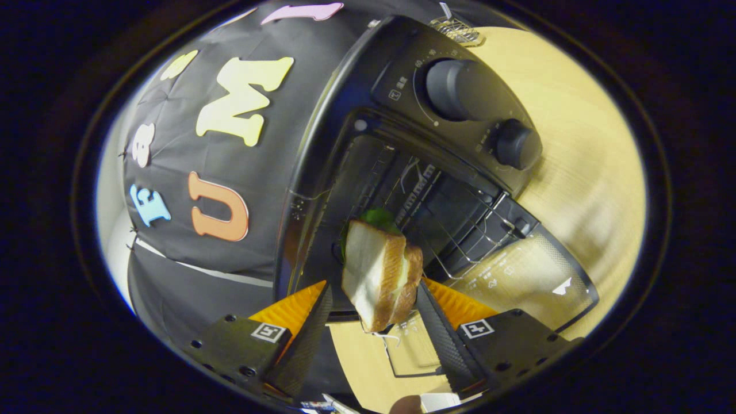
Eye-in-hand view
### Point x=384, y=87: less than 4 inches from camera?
yes

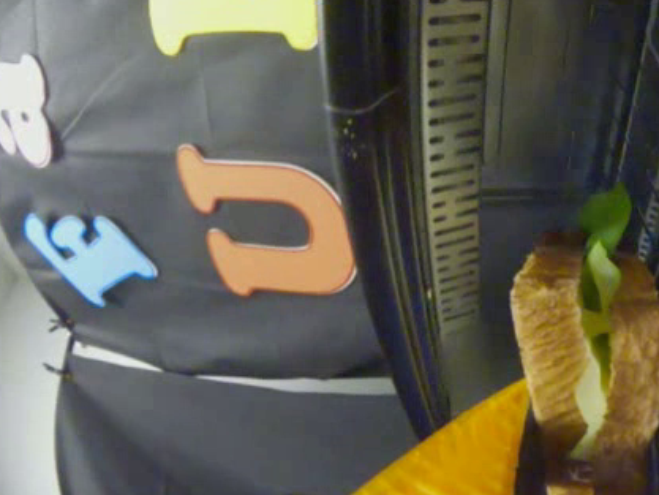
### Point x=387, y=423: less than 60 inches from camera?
yes

